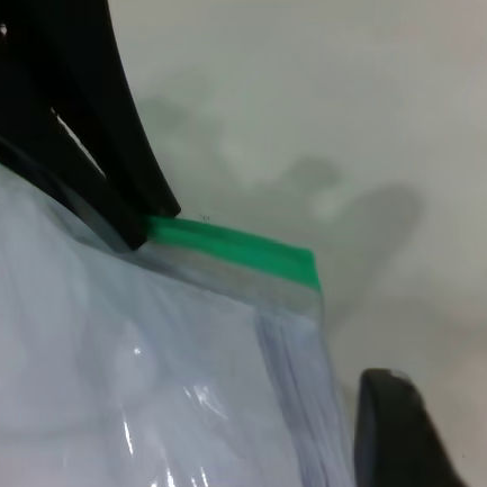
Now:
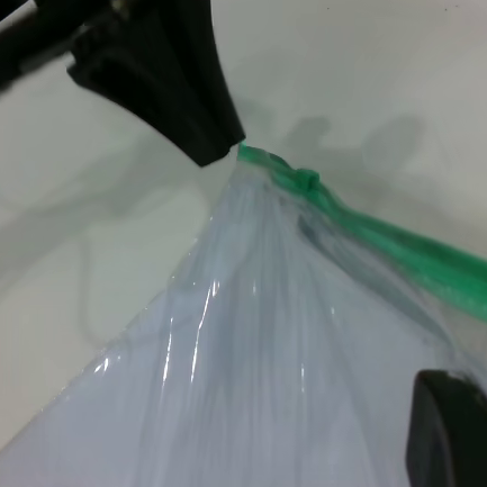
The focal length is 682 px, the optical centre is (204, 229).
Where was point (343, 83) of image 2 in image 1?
[273, 5]
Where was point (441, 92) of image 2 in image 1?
[375, 10]
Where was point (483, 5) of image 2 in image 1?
out of view
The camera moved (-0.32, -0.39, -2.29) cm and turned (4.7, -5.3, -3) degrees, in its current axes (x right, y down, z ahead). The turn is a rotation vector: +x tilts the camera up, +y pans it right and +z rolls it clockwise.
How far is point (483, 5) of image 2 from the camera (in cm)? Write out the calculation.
Match in image 1: out of view, so can't triangulate
Depth ≈ 43.8 cm
